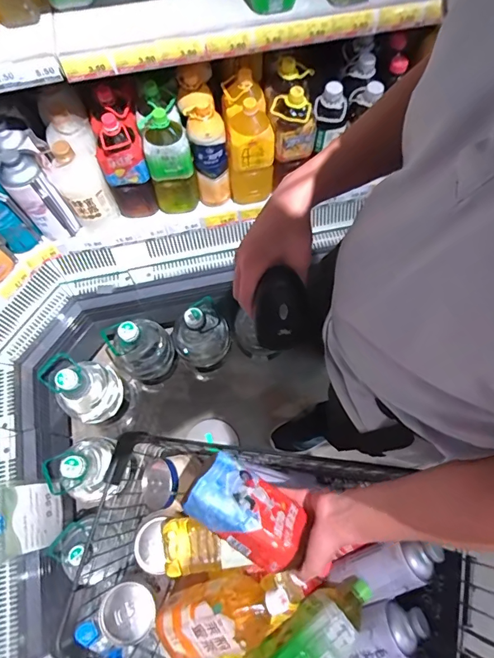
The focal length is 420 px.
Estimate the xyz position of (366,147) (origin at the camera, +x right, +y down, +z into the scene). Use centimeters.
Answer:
(12.4, -18.9, 43.1)

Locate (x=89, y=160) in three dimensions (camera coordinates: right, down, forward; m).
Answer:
(-0.412, -0.441, 1.088)

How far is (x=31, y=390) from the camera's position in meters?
1.126

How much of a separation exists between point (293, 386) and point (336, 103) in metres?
0.890

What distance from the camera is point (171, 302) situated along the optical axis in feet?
4.120

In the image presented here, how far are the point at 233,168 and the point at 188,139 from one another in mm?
136

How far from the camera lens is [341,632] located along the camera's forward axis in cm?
63.3

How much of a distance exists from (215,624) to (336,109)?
3.522 ft

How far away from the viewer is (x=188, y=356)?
1325 mm

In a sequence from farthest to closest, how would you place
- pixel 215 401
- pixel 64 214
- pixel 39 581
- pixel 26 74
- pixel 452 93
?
pixel 215 401 → pixel 64 214 → pixel 39 581 → pixel 26 74 → pixel 452 93

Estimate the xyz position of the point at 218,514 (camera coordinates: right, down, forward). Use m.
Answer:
(-0.038, 0.252, 0.565)

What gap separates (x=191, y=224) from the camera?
47.11 inches

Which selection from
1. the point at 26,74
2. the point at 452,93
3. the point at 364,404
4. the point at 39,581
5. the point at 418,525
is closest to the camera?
the point at 452,93

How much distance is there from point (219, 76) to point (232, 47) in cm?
25.7

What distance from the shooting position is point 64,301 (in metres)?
1.214

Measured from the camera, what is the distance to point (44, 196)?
38.87 inches

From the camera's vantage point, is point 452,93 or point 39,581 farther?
point 39,581

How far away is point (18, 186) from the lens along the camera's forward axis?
970mm

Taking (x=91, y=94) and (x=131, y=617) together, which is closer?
(x=131, y=617)

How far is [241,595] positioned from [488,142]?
0.719m

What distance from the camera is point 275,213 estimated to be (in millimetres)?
427

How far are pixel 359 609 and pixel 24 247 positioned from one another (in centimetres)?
115.9
